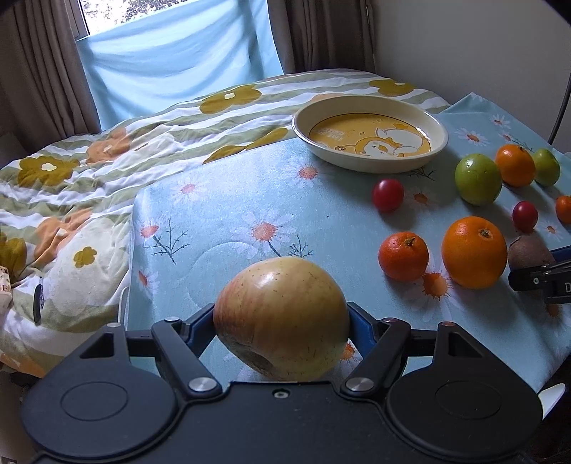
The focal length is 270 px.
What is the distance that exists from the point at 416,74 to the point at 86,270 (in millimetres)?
1511

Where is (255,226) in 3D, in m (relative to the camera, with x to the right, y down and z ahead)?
(-0.024, -0.020, 0.245)

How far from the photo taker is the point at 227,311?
0.375ft

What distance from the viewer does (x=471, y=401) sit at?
4.5 cm

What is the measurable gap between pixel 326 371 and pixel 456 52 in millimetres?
1243

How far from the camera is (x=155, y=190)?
0.312m

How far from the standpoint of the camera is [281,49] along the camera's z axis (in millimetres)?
1184

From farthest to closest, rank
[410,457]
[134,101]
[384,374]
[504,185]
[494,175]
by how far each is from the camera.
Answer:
[134,101]
[504,185]
[494,175]
[384,374]
[410,457]

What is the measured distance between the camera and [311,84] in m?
0.983

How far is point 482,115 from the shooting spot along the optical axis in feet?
1.197

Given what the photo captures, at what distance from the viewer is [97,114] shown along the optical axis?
1125 mm

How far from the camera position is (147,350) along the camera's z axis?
8.6 cm

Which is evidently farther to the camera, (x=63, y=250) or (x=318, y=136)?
(x=63, y=250)

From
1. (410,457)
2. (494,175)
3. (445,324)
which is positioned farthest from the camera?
(494,175)

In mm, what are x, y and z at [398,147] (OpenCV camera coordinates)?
(146, -124, 291)

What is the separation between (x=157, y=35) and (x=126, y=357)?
63.29 inches

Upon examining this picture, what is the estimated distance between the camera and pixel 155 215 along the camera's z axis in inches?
11.06

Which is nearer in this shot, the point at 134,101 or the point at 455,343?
the point at 455,343

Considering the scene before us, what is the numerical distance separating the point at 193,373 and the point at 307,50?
1.606 meters

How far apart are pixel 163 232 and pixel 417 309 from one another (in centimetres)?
24.4

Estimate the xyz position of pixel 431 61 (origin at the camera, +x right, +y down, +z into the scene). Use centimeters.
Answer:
(68.4, -84.3, 83.9)

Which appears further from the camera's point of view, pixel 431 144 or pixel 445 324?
pixel 431 144

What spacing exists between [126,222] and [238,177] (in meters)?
0.429
